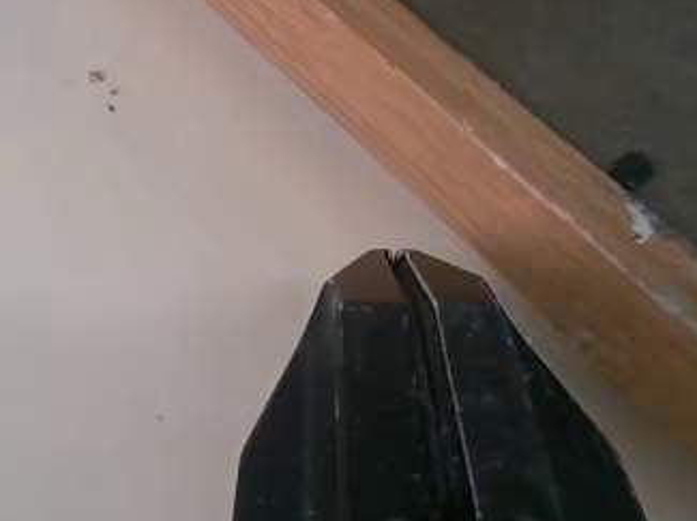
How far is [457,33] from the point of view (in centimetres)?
10.5

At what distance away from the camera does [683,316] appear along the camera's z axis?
90 millimetres

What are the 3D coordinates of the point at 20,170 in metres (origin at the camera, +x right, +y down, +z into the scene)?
(-0.045, -0.013, 0.116)

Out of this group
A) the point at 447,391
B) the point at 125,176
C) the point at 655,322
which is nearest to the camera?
the point at 447,391

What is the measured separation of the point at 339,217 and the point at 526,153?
0.098ft

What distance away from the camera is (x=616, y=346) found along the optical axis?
101mm

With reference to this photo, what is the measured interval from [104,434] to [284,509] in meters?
0.047

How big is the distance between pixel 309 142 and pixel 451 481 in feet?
0.229

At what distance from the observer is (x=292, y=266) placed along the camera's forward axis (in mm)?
115

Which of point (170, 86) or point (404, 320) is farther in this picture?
point (170, 86)

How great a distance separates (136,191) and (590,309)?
62mm

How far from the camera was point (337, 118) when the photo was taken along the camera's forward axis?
11.8cm

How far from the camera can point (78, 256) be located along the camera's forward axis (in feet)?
0.365

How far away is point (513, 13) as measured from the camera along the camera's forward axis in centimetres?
10.7

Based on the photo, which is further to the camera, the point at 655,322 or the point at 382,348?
the point at 655,322

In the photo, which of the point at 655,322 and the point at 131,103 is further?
the point at 131,103

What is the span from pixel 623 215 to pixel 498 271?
21mm

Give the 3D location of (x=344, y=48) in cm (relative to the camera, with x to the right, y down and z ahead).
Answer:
(-0.1, -2.7, 10.8)

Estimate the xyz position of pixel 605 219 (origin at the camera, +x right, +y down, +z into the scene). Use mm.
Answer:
(29, -5, 95)

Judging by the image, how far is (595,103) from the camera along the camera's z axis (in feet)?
0.337

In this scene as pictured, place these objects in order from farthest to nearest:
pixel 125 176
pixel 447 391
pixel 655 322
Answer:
1. pixel 125 176
2. pixel 655 322
3. pixel 447 391

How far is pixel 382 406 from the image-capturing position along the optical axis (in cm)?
6.5
